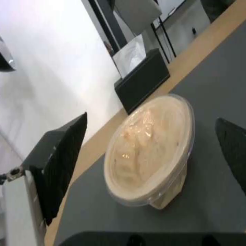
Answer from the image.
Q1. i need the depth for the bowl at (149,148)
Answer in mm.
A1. about 298 mm

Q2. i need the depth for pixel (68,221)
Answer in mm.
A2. about 390 mm

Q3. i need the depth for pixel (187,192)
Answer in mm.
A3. about 223 mm

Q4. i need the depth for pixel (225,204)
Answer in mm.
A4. about 178 mm

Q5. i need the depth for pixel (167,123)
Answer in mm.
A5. about 287 mm

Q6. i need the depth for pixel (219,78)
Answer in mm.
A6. about 358 mm

